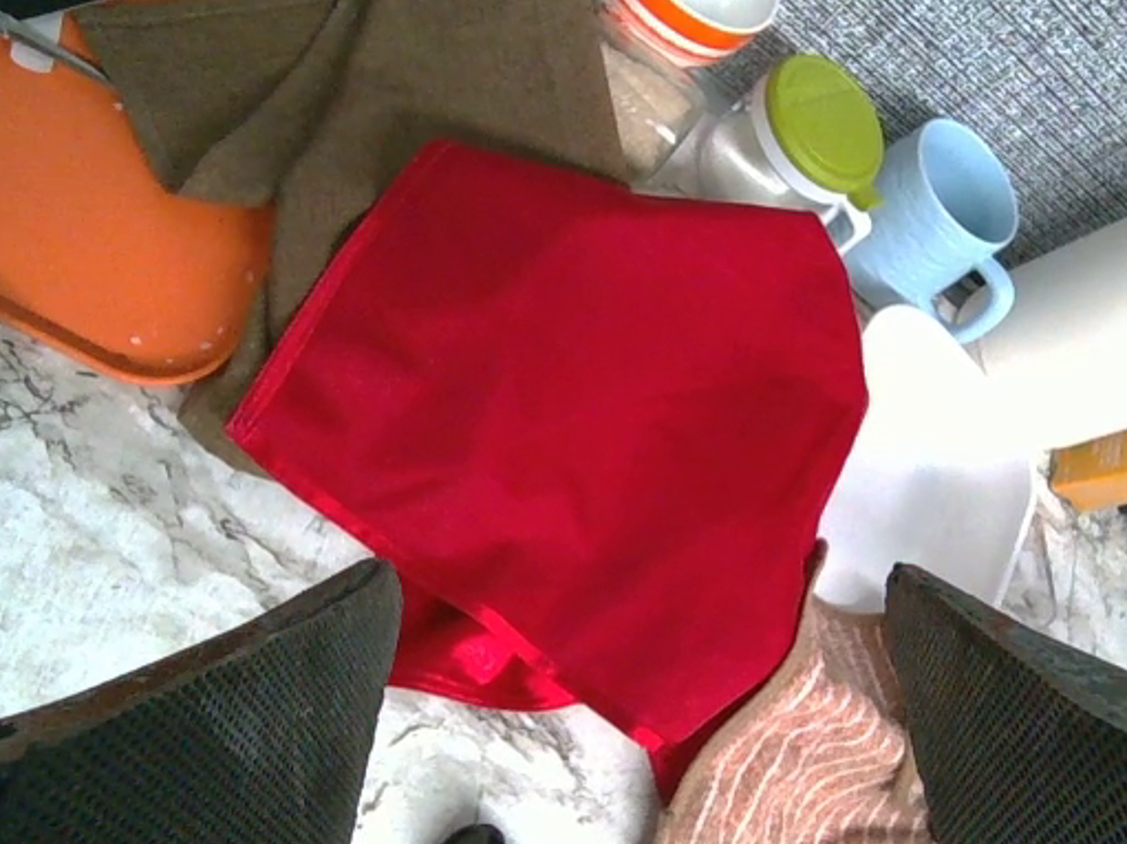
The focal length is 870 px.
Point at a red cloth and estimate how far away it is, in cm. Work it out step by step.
Location: (567, 393)
Edge pixels: (290, 329), (815, 531)
Apparent size = √((815 - 290)² + (531 - 329)²) = 563 px
Actual size ≈ 25.1 cm
Depth = focal length × actual size / apparent size = 870 × 25.1 / 563 = 38.8 cm
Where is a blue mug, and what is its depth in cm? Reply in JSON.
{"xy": [945, 217], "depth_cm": 50.7}
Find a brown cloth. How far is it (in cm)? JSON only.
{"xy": [298, 95], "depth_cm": 39.1}
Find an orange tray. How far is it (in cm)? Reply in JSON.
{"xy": [126, 274], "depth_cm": 34.4}
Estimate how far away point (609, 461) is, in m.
0.409
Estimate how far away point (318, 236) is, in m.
0.357
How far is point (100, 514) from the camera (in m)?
0.326
